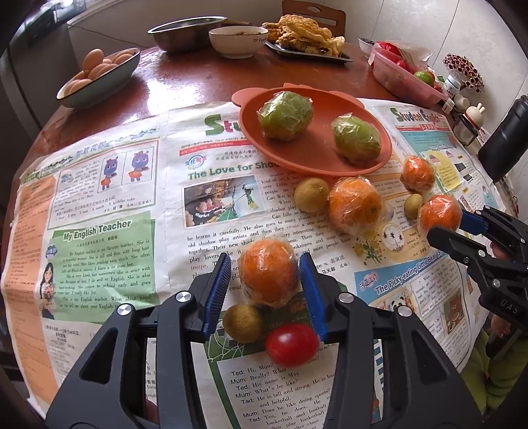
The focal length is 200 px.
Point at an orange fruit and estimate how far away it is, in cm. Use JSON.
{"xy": [266, 264], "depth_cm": 9.9}
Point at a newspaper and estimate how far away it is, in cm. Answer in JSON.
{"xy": [136, 209], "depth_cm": 14.2}
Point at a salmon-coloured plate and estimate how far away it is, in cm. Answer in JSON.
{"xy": [310, 154], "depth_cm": 18.3}
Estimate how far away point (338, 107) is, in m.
0.21
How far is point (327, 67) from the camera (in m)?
0.33
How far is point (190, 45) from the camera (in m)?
0.31
